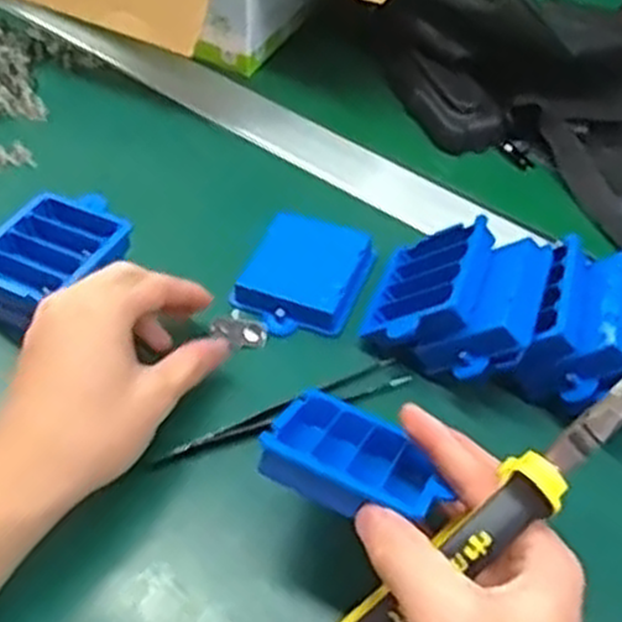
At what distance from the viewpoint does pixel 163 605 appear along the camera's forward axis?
386 millimetres

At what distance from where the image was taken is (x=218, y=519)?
411 mm

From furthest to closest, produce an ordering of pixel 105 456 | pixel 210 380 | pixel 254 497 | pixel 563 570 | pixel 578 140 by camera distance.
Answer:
pixel 578 140
pixel 210 380
pixel 254 497
pixel 105 456
pixel 563 570

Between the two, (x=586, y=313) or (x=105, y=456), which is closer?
(x=105, y=456)

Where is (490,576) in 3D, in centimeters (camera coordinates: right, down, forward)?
(6.4, 9.5, 32.7)

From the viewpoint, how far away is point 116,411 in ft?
1.254

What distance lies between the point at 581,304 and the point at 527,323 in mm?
30

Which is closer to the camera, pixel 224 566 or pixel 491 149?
pixel 224 566

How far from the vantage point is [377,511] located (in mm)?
342

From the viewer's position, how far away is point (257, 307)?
1.596 ft

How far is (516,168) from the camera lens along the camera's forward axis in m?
0.578

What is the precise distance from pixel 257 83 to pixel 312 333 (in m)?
0.231

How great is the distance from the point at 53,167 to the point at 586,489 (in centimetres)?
36.2

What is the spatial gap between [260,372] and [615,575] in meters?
0.193

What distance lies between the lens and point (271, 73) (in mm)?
638

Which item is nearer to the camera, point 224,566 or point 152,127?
point 224,566

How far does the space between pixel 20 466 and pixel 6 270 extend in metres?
0.151

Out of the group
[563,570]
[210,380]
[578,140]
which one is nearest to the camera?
[563,570]

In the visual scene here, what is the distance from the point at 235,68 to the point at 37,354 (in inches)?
12.30

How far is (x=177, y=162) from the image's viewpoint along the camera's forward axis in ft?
1.878

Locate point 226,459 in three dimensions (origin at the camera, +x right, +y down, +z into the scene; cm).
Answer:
(-4.0, 7.0, 42.9)

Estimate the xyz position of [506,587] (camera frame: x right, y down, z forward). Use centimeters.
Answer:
(6.9, 9.8, 32.5)

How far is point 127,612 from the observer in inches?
15.01
